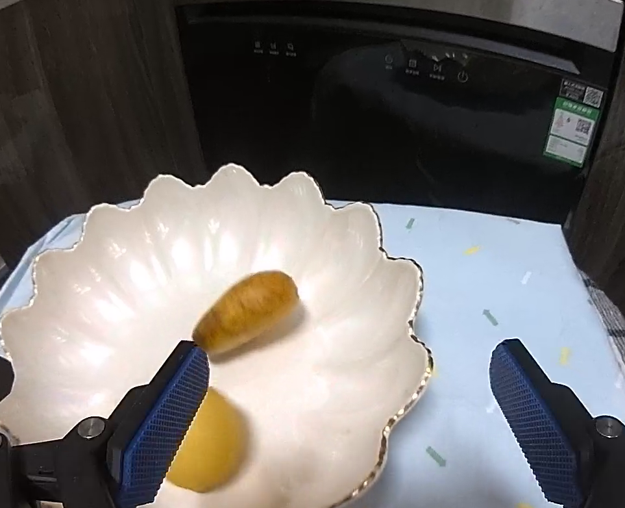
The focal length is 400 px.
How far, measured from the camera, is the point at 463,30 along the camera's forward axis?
1.055ft

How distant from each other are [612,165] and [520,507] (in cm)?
32.3

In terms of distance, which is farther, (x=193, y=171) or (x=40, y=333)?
(x=193, y=171)

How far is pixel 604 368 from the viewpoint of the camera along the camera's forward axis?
218mm

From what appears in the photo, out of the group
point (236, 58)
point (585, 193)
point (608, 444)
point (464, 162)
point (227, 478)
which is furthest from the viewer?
point (236, 58)

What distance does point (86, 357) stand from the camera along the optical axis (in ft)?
0.86

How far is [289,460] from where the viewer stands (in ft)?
0.69

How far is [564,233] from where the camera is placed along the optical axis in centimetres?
38.5

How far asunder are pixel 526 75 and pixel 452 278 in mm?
206

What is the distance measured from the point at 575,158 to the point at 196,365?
1.274ft

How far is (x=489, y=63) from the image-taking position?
324mm

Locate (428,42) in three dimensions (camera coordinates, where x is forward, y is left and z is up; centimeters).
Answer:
(34.8, -11.3, 21.1)

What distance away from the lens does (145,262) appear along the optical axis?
1.016 ft

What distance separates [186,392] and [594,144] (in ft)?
1.30

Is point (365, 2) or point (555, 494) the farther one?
point (365, 2)

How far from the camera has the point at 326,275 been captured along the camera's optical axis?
11.36 inches

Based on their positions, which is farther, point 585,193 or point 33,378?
point 585,193

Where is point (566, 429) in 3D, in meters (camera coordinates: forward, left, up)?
(0.065, -0.052, -0.038)

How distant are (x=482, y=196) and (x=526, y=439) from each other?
392 mm

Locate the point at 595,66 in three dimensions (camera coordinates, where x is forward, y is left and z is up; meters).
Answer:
(0.261, -0.249, 0.165)

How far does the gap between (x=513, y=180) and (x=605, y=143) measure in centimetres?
11.5

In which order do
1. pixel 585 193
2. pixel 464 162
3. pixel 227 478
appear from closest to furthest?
pixel 227 478 < pixel 585 193 < pixel 464 162

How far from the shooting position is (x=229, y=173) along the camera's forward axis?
31.9cm
